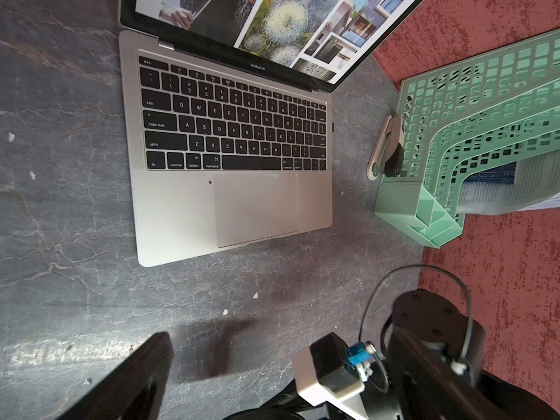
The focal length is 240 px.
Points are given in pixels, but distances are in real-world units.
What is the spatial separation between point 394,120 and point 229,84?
1.302 ft

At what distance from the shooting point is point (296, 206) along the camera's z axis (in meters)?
0.371

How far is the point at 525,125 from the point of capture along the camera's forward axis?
0.514 metres

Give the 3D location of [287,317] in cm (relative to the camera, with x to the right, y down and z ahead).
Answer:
(1.2, 16.3, 38.4)

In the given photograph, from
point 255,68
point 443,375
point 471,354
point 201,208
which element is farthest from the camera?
point 255,68

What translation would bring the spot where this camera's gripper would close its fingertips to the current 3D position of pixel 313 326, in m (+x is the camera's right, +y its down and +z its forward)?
(0.059, 0.146, 0.331)

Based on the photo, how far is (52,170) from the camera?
200 millimetres

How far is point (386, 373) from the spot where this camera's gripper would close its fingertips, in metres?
0.204

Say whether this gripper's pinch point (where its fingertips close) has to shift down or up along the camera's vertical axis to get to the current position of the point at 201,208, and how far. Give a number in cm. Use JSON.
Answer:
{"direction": "up", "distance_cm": 5.2}

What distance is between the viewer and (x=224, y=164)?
0.952 feet

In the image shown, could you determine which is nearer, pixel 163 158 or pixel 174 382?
pixel 163 158

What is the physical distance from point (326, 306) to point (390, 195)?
0.854 ft

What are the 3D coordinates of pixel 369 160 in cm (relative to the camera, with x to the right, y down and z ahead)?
(19.1, -10.0, 50.6)

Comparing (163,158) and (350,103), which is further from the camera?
(350,103)

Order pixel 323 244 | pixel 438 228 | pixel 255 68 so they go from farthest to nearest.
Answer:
pixel 438 228 → pixel 323 244 → pixel 255 68

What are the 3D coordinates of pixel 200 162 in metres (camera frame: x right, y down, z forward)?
(-0.092, -0.051, 0.272)

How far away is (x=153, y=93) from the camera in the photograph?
237 mm

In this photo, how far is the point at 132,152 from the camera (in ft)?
0.764

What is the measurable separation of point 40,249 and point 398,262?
679 millimetres

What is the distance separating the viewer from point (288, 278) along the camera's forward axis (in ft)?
1.247

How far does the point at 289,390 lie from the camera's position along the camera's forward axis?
0.857ft

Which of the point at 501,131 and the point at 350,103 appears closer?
the point at 350,103

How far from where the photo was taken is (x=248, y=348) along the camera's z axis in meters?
0.340

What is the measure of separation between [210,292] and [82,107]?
220 mm

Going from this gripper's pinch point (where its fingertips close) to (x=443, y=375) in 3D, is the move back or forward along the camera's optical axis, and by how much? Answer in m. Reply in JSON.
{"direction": "back", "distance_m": 0.027}

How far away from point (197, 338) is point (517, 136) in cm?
73.2

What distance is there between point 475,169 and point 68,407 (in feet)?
2.835
